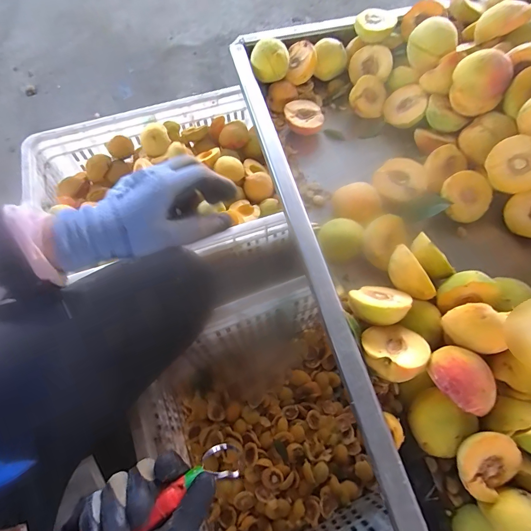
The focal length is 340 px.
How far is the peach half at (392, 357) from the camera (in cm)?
32.8
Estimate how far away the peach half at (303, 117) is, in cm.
50.1
